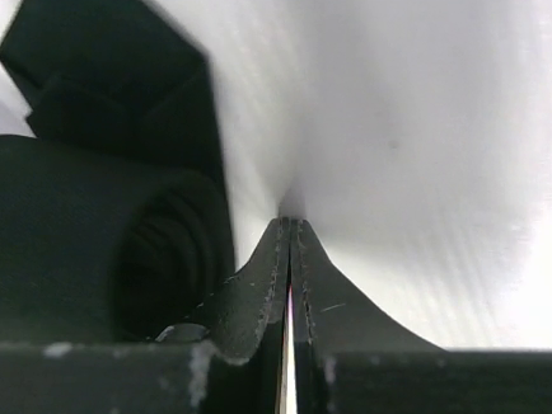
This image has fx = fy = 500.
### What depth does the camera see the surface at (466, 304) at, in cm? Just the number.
14.4

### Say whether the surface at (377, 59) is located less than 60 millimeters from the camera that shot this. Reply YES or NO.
NO

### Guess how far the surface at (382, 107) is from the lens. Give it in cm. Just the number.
12.5

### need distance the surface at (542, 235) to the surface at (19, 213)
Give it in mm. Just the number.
137

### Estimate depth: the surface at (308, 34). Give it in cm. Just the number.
12.3

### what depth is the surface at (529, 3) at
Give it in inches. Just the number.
4.0

